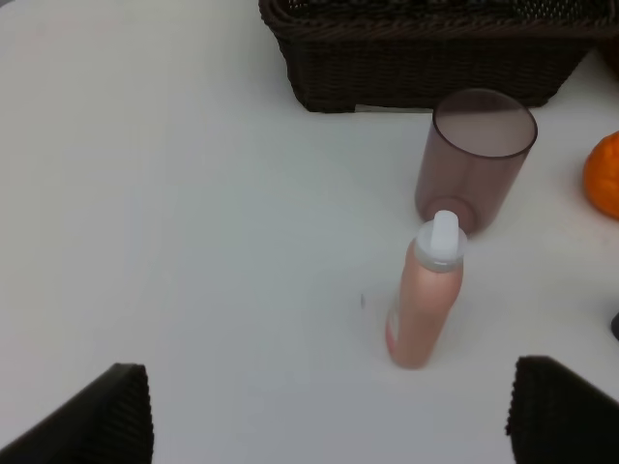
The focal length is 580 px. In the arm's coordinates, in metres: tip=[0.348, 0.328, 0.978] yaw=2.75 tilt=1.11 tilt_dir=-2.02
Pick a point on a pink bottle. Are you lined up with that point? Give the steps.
Pink bottle: at (430, 284)
Where the gripper would land if lowered vertically: below the picture
Gap right in the picture ≈ 0.080 m
Gap up in the picture ≈ 0.134 m
Picture right, in the arm's axes = (cos(yaw), sin(yaw)) = (cos(2.75), sin(2.75)) = (-0.924, 0.382)
Picture up, in the arm's axes = (-sin(yaw), cos(yaw)) = (-0.382, -0.924)
Move = gap right * picture right + gap up * picture up = 0.080 * (-0.924, 0.382) + 0.134 * (-0.382, -0.924) = (-0.125, -0.093) m
New position = tip + move = (0.348, 0.328) + (-0.125, -0.093) = (0.223, 0.235) m
Distance to move = sqrt((-0.125)^2 + (-0.093)^2) = 0.156 m
Lined up (within 0.02 m)? 0.156 >= 0.02, so no
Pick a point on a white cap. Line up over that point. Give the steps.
White cap: at (441, 241)
Where the gripper would land if lowered vertically: below the picture
Gap right in the picture ≈ 0.081 m
Gap up in the picture ≈ 0.147 m
Picture right, in the arm's axes = (cos(yaw), sin(yaw)) = (cos(2.75), sin(2.75)) = (-0.924, 0.382)
Picture up, in the arm's axes = (-sin(yaw), cos(yaw)) = (-0.382, -0.924)
Move = gap right * picture right + gap up * picture up = 0.081 * (-0.924, 0.382) + 0.147 * (-0.382, -0.924) = (-0.131, -0.105) m
New position = tip + move = (0.348, 0.328) + (-0.131, -0.105) = (0.217, 0.223) m
Distance to move = sqrt((-0.131)^2 + (-0.105)^2) = 0.168 m
Already lined up (within 0.02 m)? 0.168 >= 0.02, so no
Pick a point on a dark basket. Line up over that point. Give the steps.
Dark basket: at (397, 53)
Where the gripper would land if lowered vertically: below the picture
Gap right in the picture ≈ 0.081 m
Gap up in the picture ≈ 0.358 m
Picture right, in the arm's axes = (cos(yaw), sin(yaw)) = (cos(2.75), sin(2.75)) = (-0.924, 0.382)
Picture up, in the arm's axes = (-sin(yaw), cos(yaw)) = (-0.382, -0.924)
Move = gap right * picture right + gap up * picture up = 0.081 * (-0.924, 0.382) + 0.358 * (-0.382, -0.924) = (-0.212, -0.300) m
New position = tip + move = (0.348, 0.328) + (-0.212, -0.300) = (0.136, 0.028) m
Distance to move = sqrt((-0.212)^2 + (-0.300)^2) = 0.367 m
Already lined up (within 0.02 m)? 0.367 >= 0.02, so no
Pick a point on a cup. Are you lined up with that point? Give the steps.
Cup: at (482, 135)
Where the gripper would land if lowered vertically: below the picture
Gap right in the picture ≈ 0.131 m
Gap up in the picture ≈ 0.257 m
Picture right, in the arm's axes = (cos(yaw), sin(yaw)) = (cos(2.75), sin(2.75)) = (-0.924, 0.382)
Picture up, in the arm's axes = (-sin(yaw), cos(yaw)) = (-0.382, -0.924)
Move = gap right * picture right + gap up * picture up = 0.131 * (-0.924, 0.382) + 0.257 * (-0.382, -0.924) = (-0.219, -0.187) m
New position = tip + move = (0.348, 0.328) + (-0.219, -0.187) = (0.129, 0.141) m
Distance to move = sqrt((-0.219)^2 + (-0.187)^2) = 0.288 m
Lined up (within 0.02 m)? 0.288 >= 0.02, so no
